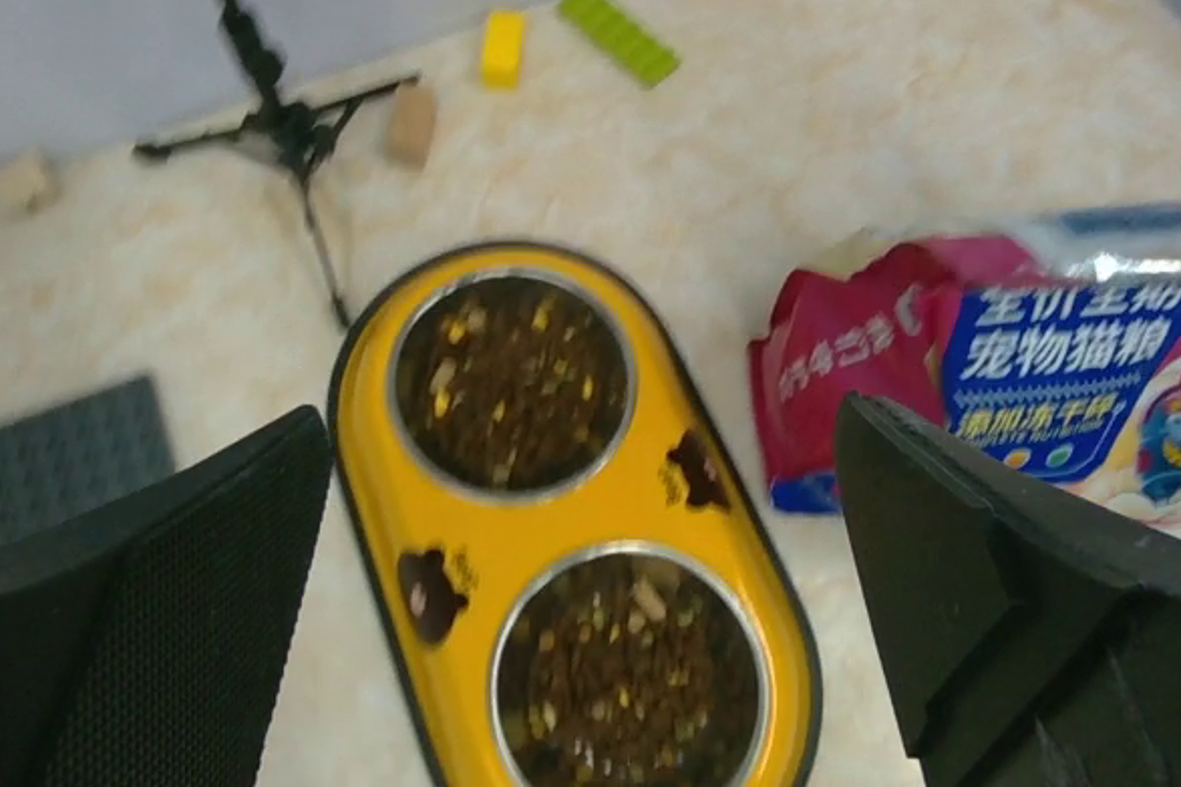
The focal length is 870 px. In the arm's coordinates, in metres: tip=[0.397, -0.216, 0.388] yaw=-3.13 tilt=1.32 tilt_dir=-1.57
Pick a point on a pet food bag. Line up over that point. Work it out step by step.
Pet food bag: pixel (1171, 353)
Spot straight below the gripper: (553, 622)
Error right in the image ~ 0.239 m
Error up in the image ~ 0.084 m
Image right, in the arm's axes = (cos(yaw), sin(yaw)) = (cos(-3.13), sin(-3.13)) = (-1.000, -0.012)
Image up, in the arm's axes = (-sin(yaw), cos(yaw)) = (0.012, -1.000)
Move = error right * image right + error up * image up = 0.239 * (-1.000, -0.012) + 0.084 * (0.012, -1.000) = (-0.238, -0.087) m
New position = tip + move = (0.397, -0.216) + (-0.238, -0.087) = (0.159, -0.303) m
Length of the move = sqrt((-0.238)**2 + (-0.087)**2) = 0.253 m
Lined up to begin with (within 0.02 m)? 0.253 >= 0.02, so no
